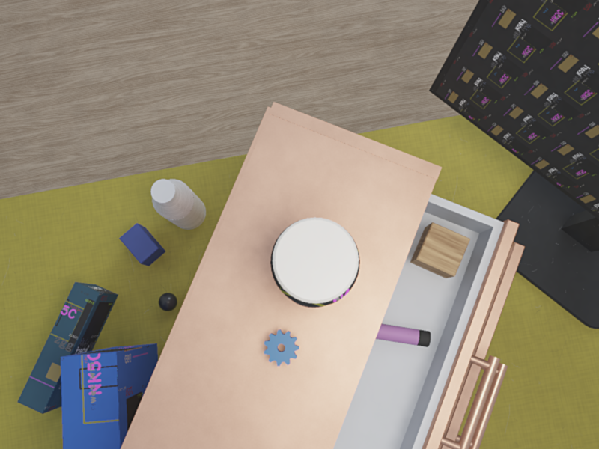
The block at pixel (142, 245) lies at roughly 86.5 cm from the camera.
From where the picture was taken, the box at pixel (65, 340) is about 81.1 cm away.
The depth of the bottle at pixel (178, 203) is 78.1 cm.
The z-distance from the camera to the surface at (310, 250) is 44.2 cm.
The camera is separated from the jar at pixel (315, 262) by 44.1 cm.
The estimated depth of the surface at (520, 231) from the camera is 89.9 cm.
